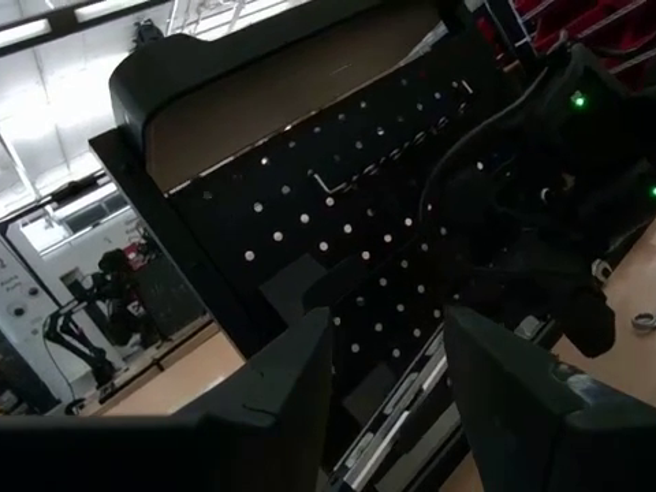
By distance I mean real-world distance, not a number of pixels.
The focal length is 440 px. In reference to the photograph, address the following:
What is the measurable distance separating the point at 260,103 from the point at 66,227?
462.8cm

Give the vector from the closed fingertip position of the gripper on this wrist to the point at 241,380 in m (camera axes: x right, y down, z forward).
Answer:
(-0.030, 0.001, -0.040)

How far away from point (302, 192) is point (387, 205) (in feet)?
0.299

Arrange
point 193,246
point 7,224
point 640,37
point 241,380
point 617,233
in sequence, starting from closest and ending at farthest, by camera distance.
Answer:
point 241,380 < point 617,233 < point 193,246 < point 640,37 < point 7,224

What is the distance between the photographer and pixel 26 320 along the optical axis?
4.480m

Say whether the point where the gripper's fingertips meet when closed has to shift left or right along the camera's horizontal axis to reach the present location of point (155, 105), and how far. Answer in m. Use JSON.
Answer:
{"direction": "left", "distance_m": 0.131}

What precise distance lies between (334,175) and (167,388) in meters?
1.233

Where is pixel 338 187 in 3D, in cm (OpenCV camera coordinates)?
(1.1, -5.7, 43.6)

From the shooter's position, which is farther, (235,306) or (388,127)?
(388,127)

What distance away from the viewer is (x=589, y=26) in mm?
2958

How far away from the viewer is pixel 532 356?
0.244ft

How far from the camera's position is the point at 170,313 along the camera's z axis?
2.542 meters

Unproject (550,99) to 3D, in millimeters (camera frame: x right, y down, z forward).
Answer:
(149, -99, 288)

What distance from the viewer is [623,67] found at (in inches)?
114.29

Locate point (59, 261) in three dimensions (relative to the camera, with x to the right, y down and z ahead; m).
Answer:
(-2.517, 0.149, 4.277)

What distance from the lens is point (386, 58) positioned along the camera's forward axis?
49.5 centimetres

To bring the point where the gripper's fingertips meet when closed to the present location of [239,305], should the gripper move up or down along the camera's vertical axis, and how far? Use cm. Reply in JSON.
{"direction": "down", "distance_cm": 3.1}

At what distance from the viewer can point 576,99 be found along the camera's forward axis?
282 millimetres

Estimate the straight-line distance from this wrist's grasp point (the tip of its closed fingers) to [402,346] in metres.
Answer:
0.336

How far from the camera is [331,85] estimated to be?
441 mm

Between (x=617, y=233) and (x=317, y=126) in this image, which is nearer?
(x=617, y=233)

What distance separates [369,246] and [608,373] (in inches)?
10.33

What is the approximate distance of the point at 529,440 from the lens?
68mm

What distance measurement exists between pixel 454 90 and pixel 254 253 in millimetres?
305

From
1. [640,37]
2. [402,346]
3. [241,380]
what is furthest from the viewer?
[640,37]

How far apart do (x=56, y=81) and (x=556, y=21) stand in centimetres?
418.9
